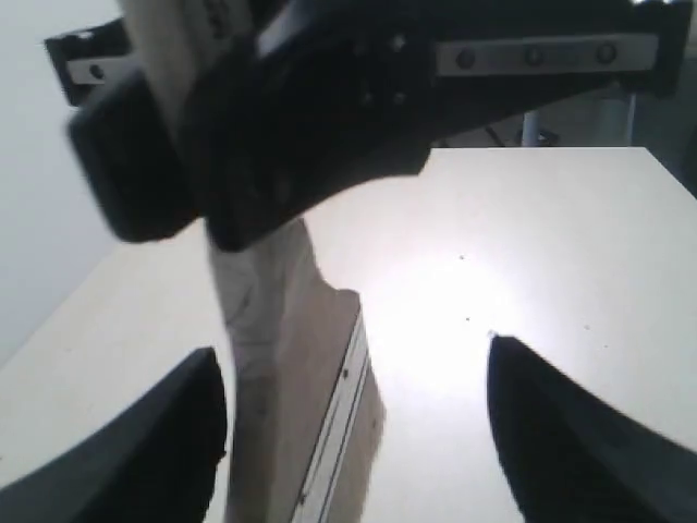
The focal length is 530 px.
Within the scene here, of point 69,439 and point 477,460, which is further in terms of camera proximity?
point 69,439

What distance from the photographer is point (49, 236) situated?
515mm

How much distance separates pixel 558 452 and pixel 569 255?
0.522 metres

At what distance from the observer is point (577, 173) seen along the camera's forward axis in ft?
2.465

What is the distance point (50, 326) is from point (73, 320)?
0.019 meters

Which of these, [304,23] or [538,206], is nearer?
[304,23]

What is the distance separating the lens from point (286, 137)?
95 millimetres

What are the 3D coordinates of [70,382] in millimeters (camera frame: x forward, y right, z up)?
(440, -224, -118)

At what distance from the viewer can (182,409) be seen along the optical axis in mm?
93

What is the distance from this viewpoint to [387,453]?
362 millimetres

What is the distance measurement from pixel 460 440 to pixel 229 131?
336 millimetres

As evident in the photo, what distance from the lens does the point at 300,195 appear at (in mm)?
100

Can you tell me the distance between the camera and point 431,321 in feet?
1.572

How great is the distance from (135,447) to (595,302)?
19.20 inches

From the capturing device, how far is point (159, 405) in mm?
90

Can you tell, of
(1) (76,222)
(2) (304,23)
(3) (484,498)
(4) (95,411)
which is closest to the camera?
(2) (304,23)

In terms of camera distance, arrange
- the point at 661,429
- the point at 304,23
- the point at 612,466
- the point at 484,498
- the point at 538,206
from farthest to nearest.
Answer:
the point at 538,206 > the point at 661,429 > the point at 484,498 > the point at 304,23 > the point at 612,466

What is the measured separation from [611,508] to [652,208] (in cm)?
67.5

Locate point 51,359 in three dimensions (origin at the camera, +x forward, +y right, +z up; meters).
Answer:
(0.466, -0.254, -0.105)

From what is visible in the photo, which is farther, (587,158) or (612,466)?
(587,158)

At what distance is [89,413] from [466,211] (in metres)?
0.457

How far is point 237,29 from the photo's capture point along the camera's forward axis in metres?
0.087

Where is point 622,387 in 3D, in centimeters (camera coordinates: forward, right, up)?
(40.1, 20.4, -11.1)
